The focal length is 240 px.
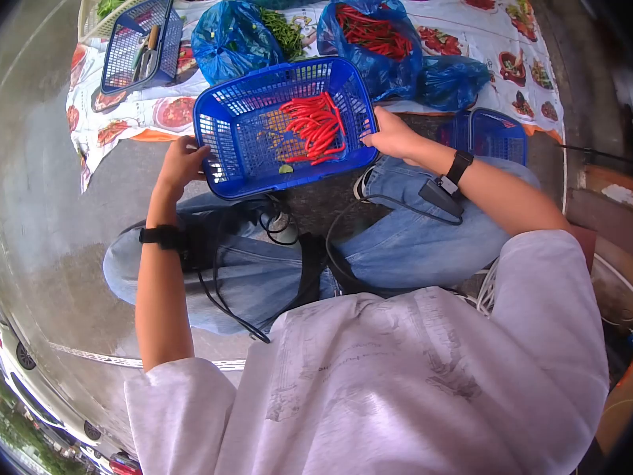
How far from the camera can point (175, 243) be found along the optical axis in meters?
0.310

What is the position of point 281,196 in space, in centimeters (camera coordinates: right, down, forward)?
(-10.6, -12.4, 73.0)

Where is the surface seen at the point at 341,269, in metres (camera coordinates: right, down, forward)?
(0.044, 0.056, 0.422)

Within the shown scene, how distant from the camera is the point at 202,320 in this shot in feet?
1.212

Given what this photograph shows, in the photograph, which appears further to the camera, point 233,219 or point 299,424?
point 233,219

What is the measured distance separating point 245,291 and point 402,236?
28.0cm

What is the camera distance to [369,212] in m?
0.761

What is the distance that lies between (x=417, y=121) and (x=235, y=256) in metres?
0.690

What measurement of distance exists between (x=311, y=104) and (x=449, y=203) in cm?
40.5

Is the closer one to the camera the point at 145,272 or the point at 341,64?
the point at 145,272

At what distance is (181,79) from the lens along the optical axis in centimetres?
57.4

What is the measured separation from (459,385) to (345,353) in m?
0.128

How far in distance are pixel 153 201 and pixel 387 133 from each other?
0.371 m

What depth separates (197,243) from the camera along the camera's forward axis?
36.2 cm

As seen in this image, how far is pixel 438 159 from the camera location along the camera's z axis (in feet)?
0.990

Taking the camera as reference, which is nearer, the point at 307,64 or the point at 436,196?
the point at 436,196

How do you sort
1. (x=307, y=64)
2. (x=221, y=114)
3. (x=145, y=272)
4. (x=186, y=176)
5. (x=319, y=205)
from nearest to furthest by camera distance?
(x=145, y=272) → (x=186, y=176) → (x=307, y=64) → (x=221, y=114) → (x=319, y=205)

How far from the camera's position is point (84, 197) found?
0.636 m

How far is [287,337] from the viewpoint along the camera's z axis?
0.280 m

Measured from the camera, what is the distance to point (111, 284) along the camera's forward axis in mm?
290

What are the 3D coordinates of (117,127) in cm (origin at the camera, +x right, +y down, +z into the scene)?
(-69.4, -39.1, 57.4)

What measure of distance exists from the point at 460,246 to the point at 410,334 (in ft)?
0.572

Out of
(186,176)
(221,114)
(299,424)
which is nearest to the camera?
(299,424)
